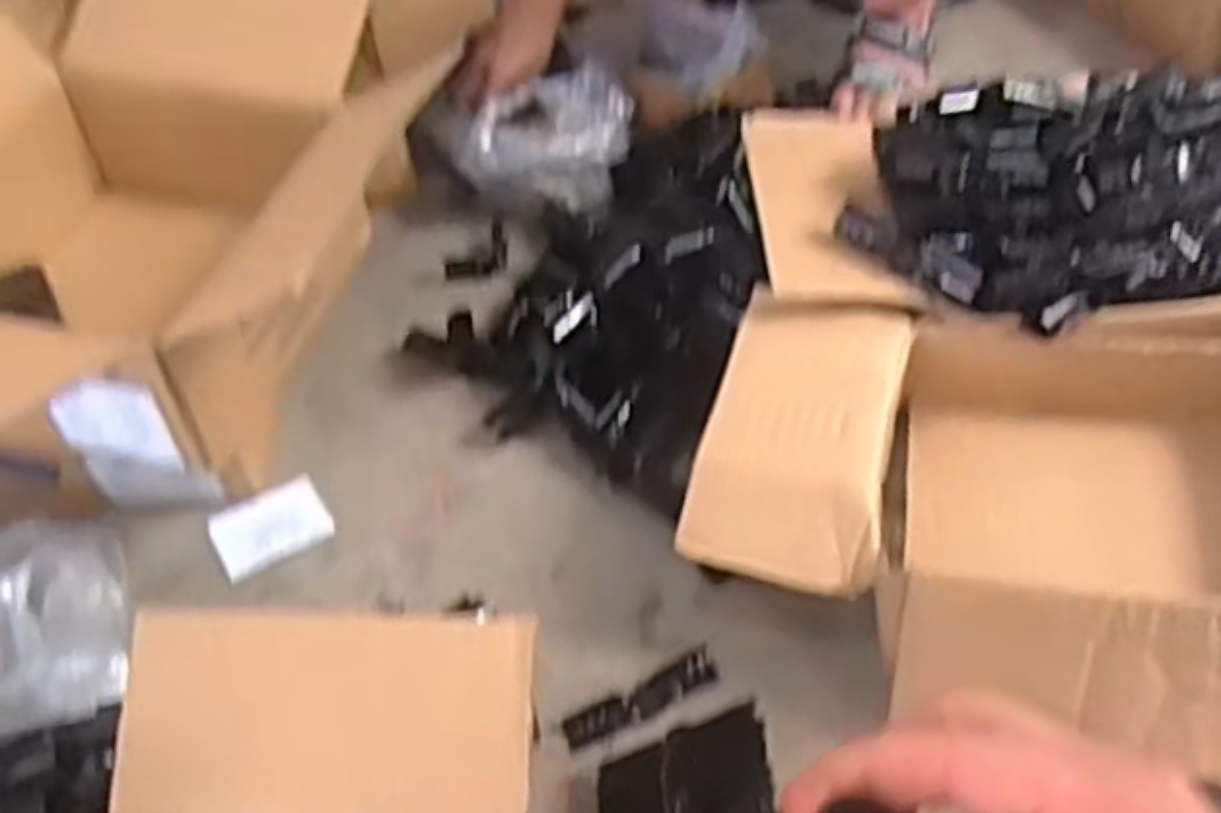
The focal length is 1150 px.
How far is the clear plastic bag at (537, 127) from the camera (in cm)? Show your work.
Opposite edges: (441, 137), (631, 136)
Physical span ≈ 20.4 cm
Span in pixels = √((631 − 441)² + (137 − 136)²) = 190 px
Distance from the camera = focal length × physical span / span in pixels = 1150 × 20.4 / 190 = 123.5 cm
